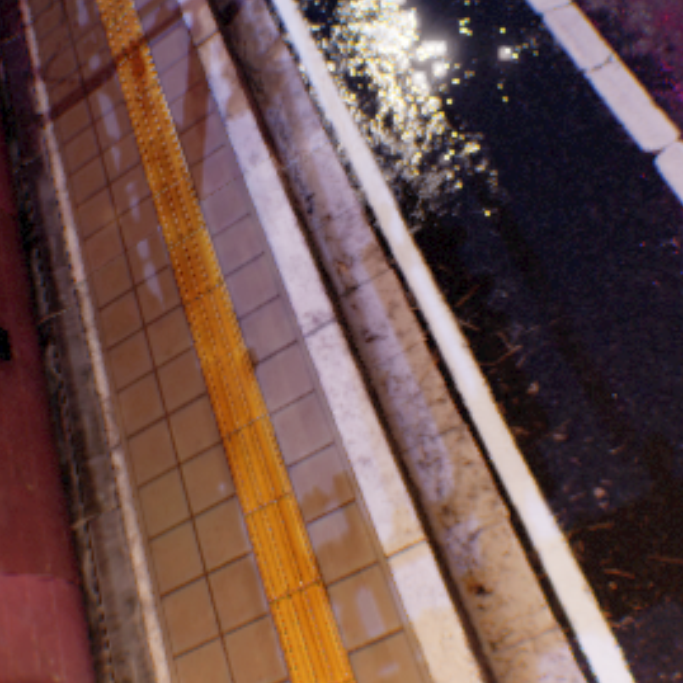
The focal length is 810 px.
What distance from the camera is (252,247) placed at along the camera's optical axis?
527 centimetres

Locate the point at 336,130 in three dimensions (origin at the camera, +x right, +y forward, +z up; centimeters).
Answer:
(-5, 556, 146)

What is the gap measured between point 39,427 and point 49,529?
2.39 feet

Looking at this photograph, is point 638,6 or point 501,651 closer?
point 501,651

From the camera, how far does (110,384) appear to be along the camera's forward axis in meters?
5.42

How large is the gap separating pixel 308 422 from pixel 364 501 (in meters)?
0.58

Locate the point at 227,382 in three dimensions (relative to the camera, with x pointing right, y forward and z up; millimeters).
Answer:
(-724, 4999, -245)

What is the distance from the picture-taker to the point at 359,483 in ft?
14.5

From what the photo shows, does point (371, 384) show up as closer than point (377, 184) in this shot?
Yes

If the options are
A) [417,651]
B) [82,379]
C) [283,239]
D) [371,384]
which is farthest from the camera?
[82,379]

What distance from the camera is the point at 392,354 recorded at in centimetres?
480

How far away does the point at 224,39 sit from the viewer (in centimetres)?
616

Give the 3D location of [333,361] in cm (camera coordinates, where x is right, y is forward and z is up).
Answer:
(-6, 472, -11)

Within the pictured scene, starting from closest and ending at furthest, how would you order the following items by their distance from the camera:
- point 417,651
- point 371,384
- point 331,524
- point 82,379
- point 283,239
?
1. point 417,651
2. point 331,524
3. point 371,384
4. point 283,239
5. point 82,379

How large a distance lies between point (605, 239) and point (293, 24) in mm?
3047

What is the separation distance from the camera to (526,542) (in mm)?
4160

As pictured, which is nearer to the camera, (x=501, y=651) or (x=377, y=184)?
(x=501, y=651)

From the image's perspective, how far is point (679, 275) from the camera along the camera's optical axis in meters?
4.27

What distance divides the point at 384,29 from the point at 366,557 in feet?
11.8

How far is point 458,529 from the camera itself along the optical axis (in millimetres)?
4304

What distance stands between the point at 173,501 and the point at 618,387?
2.60 m

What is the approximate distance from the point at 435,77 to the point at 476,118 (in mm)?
473

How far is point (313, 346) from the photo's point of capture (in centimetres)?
482
